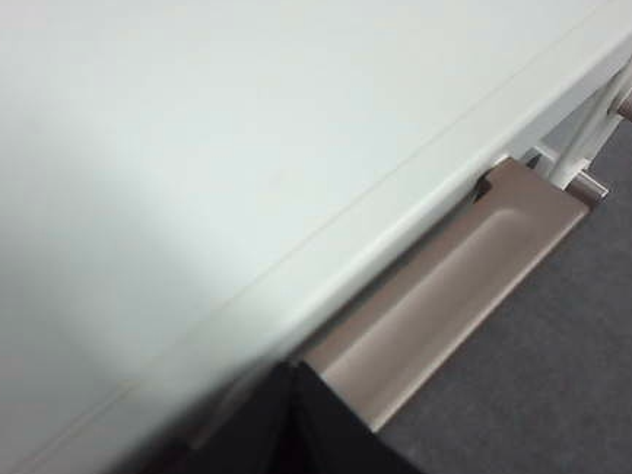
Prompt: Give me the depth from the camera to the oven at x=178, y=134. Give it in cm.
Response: 16.0

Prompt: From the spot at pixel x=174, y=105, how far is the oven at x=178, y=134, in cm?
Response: 1.0

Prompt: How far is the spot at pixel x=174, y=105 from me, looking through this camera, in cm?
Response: 16.5

